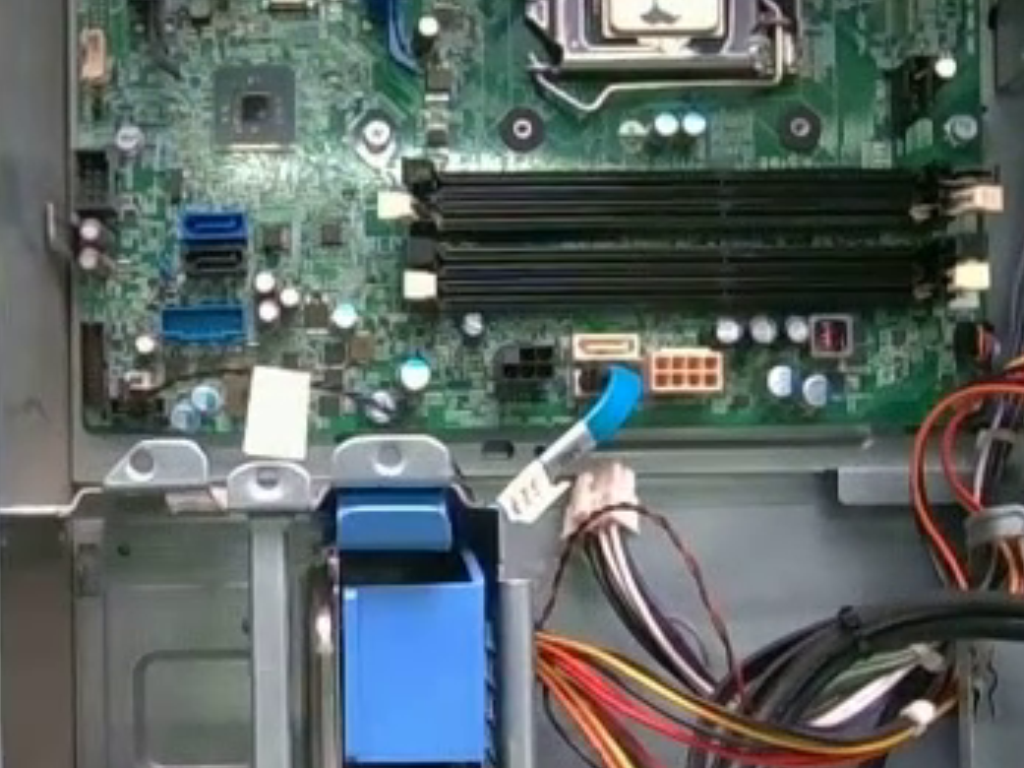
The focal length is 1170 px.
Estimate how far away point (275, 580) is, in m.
0.18
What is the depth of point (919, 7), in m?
0.32
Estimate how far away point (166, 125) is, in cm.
31.8
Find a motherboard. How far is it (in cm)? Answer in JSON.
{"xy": [491, 90], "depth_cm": 31.8}
